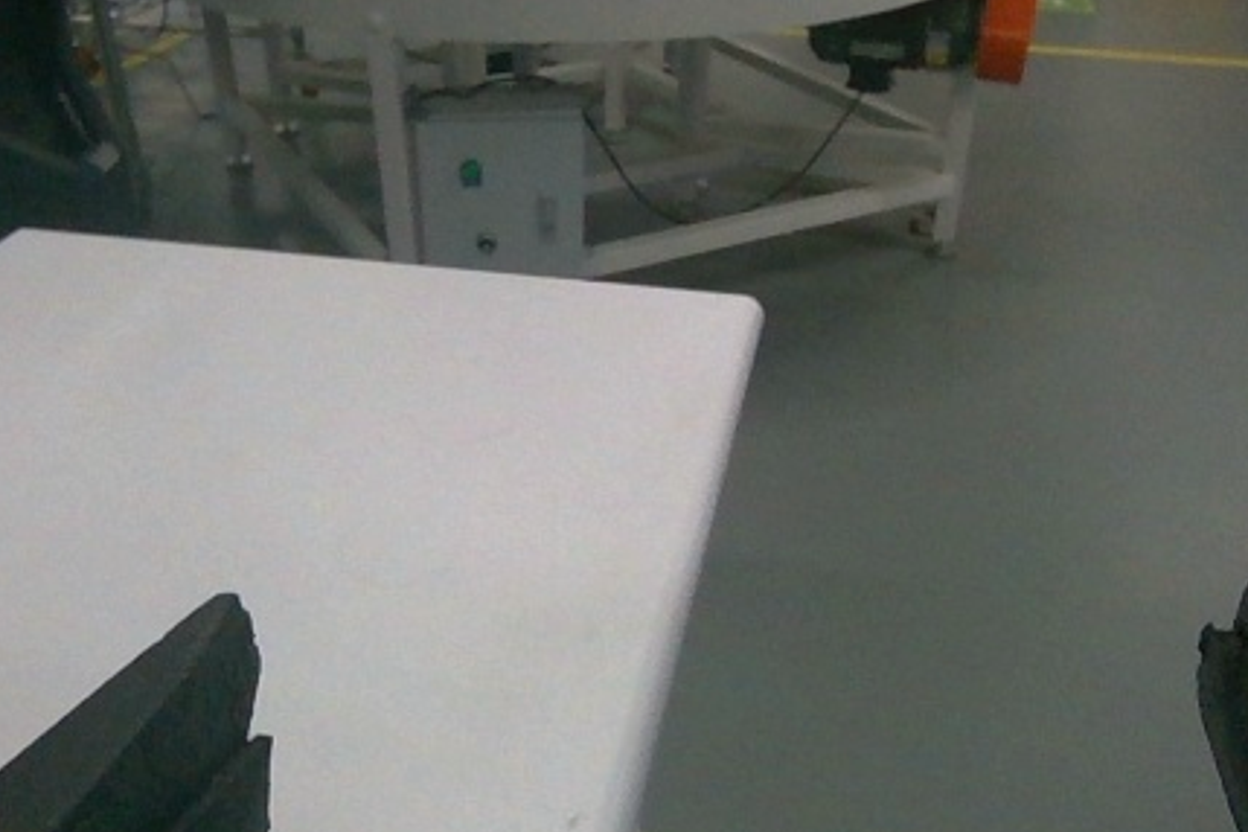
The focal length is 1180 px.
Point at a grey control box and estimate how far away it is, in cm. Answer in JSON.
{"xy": [496, 149], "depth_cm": 177.7}
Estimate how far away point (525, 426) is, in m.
0.579
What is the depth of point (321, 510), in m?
0.525
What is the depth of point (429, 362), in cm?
63.3
